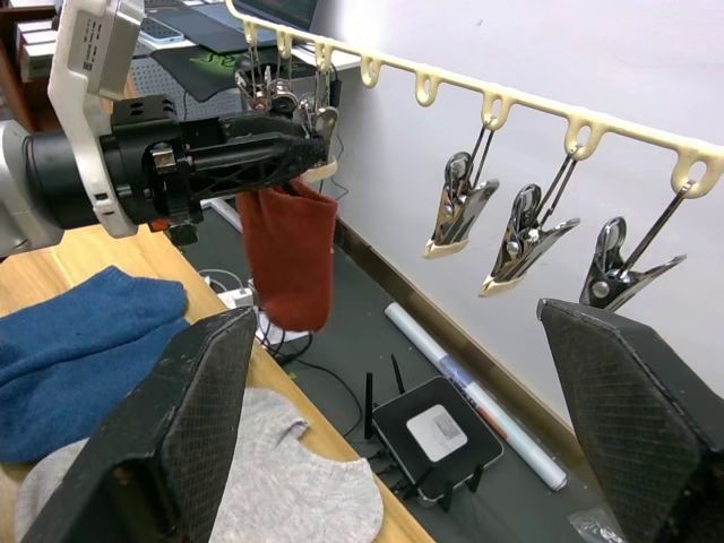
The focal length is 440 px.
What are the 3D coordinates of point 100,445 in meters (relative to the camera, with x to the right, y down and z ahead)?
(-0.037, 0.025, 0.061)

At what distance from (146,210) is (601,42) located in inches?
30.24

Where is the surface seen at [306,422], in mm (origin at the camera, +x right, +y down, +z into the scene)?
(-44, 122, 344)

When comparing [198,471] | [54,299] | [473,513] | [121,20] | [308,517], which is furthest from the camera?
[473,513]

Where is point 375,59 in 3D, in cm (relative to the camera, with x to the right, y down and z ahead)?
(0.7, -12.4, 26.3)

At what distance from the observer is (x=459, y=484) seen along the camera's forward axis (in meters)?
0.91

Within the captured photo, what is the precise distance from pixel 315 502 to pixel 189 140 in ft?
0.81

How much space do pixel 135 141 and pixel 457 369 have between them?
1001 millimetres

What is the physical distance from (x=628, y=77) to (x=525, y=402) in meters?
0.71

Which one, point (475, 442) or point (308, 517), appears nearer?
point (308, 517)

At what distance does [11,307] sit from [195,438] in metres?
0.45

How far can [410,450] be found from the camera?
93.0cm

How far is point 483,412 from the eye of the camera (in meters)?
1.03

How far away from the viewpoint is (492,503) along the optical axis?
919 millimetres

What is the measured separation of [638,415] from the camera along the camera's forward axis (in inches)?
2.74

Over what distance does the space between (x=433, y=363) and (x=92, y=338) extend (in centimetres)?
86.5

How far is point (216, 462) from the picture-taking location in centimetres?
7.7

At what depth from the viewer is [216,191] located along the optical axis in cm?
22.1

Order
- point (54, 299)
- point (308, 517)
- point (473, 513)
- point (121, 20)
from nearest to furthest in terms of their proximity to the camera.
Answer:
1. point (121, 20)
2. point (308, 517)
3. point (54, 299)
4. point (473, 513)

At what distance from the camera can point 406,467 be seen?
90.4 cm

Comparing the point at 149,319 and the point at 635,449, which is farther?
the point at 149,319

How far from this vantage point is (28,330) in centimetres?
37.2

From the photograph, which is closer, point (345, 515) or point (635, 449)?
point (635, 449)
